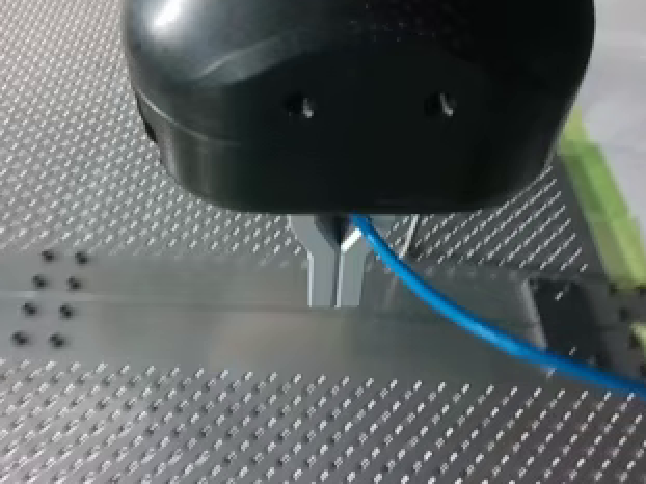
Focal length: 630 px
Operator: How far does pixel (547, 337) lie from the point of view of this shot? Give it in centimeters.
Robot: It's 56.6 centimeters away.
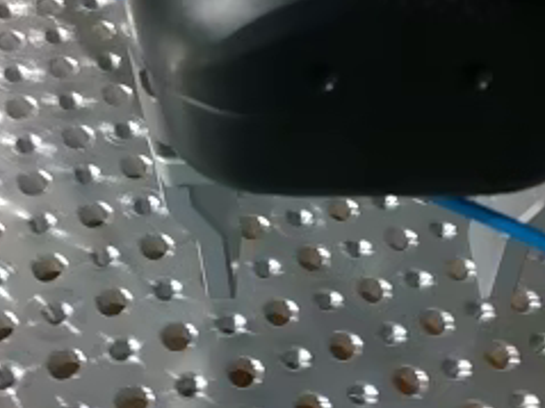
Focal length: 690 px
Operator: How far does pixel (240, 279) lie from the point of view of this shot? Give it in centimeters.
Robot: It's 19.5 centimeters away.
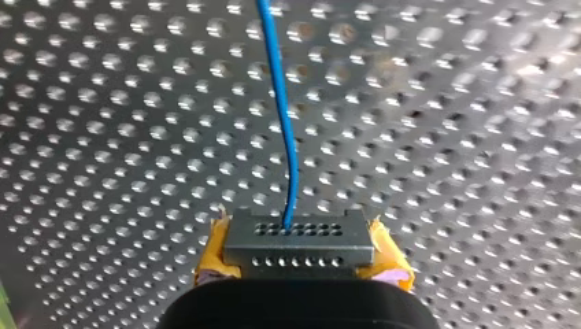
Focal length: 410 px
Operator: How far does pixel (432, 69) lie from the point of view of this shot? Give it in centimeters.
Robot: It's 19.5 centimeters away.
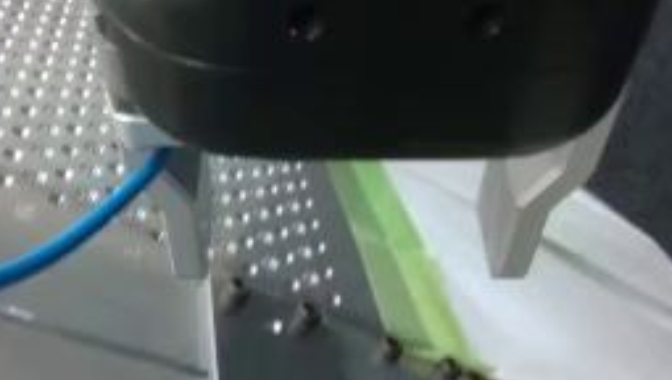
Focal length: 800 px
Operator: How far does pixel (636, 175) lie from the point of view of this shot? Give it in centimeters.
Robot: It's 80.8 centimeters away.
